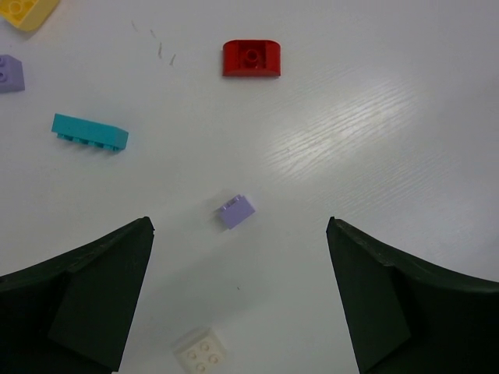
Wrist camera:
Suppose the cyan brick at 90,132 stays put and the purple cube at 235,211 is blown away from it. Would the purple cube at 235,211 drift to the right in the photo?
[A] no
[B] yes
B
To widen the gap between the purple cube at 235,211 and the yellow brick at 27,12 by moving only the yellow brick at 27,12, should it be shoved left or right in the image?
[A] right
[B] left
B
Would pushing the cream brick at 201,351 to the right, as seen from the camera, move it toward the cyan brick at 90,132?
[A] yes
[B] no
B
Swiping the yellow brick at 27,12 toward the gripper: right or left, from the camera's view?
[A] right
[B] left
A
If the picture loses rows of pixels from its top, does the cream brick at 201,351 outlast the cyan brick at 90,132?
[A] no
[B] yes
B
